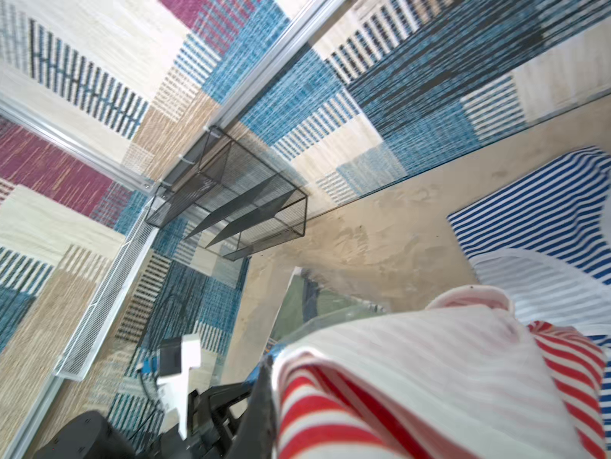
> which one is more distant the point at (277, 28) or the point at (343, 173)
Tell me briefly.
The point at (343, 173) is more distant.
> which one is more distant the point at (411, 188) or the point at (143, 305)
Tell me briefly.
The point at (143, 305) is more distant.
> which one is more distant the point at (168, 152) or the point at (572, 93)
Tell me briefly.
The point at (168, 152) is more distant.
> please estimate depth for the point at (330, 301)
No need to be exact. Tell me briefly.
The camera is 58 cm from the point at (330, 301).
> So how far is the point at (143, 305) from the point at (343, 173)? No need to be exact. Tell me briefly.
66 cm or so.
